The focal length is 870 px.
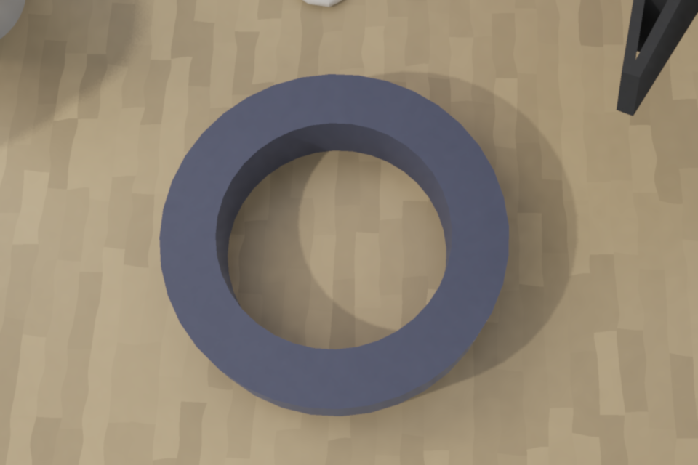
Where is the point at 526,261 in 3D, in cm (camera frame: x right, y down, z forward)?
(6.1, 1.0, 29.9)

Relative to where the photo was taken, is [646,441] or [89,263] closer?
[646,441]

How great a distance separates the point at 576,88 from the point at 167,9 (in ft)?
0.514

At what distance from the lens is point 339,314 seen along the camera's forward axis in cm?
29.6

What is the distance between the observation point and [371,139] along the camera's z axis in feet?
0.977

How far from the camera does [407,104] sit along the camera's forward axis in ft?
0.957

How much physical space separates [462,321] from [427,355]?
15 millimetres

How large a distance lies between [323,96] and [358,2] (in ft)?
0.188

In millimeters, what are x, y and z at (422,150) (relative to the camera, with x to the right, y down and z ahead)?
(24, -27, 287)

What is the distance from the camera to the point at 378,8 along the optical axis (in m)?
0.330

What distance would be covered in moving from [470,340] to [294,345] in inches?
2.14

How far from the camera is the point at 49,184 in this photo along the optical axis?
313 mm

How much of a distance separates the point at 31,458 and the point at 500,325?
161 millimetres

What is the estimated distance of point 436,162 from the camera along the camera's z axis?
0.285m

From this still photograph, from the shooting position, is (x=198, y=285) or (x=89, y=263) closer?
(x=198, y=285)

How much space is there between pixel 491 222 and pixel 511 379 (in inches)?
2.09

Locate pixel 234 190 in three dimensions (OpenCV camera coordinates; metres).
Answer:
(-0.039, -0.014, 0.293)

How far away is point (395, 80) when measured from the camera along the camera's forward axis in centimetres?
32.1

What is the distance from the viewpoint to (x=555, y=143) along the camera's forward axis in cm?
31.2

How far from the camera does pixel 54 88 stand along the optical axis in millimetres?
324
